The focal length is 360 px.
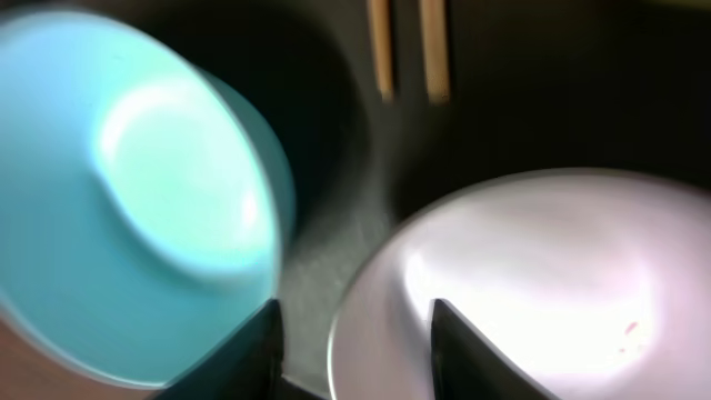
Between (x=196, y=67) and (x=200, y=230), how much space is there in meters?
0.065

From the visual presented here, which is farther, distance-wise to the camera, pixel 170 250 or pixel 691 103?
pixel 170 250

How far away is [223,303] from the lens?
14.8 cm

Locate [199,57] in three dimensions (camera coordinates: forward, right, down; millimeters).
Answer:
(133, -57, -53)

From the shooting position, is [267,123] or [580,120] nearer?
[580,120]

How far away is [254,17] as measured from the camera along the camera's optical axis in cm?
12.5

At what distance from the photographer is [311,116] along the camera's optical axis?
13.0 centimetres

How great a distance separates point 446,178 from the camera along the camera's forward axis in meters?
0.126

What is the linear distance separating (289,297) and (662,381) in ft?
0.435

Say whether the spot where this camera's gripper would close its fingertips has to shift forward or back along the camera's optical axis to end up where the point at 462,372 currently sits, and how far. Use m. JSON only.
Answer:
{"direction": "back", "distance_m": 0.035}

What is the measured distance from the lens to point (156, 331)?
0.457 ft

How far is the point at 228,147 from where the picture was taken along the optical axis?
5.40 inches

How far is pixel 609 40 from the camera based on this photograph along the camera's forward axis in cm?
10.6

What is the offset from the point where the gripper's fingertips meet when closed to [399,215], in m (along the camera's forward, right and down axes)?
(0.038, 0.017, -0.029)

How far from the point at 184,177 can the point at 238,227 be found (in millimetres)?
30

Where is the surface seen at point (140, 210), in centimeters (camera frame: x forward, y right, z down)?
(15.4, -9.1, 0.5)

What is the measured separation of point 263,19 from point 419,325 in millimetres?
125

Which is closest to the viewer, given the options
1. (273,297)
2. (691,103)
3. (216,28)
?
(691,103)

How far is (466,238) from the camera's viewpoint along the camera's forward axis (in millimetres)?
125

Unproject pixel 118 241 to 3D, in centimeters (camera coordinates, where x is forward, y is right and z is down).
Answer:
(15.7, -10.2, 1.9)

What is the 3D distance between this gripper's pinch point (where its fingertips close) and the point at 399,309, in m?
0.047

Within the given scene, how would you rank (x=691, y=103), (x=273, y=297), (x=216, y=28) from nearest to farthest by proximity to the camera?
(x=691, y=103), (x=216, y=28), (x=273, y=297)

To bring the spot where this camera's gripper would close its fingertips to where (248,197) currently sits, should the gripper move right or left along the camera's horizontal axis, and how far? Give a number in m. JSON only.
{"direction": "left", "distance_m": 0.040}

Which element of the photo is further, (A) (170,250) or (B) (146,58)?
(A) (170,250)

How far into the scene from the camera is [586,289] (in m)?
0.120

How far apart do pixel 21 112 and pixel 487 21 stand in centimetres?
16.0

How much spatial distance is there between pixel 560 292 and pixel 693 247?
0.131 feet
